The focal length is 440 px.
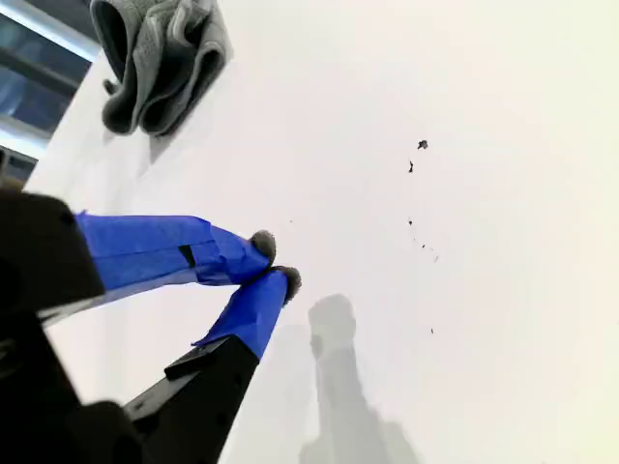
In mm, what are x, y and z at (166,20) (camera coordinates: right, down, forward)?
(-106, -153, 319)

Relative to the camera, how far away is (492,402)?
109 millimetres

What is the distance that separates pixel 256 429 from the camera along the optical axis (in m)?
0.164

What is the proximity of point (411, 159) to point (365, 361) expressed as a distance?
71 millimetres

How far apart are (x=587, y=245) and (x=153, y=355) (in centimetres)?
21.1

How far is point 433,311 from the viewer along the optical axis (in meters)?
0.129

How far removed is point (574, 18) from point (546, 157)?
0.044 metres

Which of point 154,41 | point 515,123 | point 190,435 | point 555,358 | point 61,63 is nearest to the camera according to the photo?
point 190,435

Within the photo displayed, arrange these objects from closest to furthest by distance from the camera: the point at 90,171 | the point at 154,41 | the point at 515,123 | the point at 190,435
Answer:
1. the point at 190,435
2. the point at 515,123
3. the point at 154,41
4. the point at 90,171

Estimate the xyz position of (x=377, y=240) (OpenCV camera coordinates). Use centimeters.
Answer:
(2.3, 0.3, 15.3)

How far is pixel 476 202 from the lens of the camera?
0.130 meters

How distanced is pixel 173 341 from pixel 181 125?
0.170 m

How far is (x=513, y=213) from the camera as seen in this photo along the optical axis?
0.121 meters

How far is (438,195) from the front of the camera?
5.54 inches

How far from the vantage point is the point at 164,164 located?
0.322 m

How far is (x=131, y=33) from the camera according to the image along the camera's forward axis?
0.316 m

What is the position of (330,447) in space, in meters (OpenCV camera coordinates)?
(0.005, 0.068, 0.139)

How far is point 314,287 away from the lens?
167 mm

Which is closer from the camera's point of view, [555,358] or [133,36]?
[555,358]

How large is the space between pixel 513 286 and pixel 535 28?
0.081 m

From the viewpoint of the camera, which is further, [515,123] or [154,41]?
[154,41]

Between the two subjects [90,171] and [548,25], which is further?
[90,171]

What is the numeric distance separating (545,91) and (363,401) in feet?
0.350
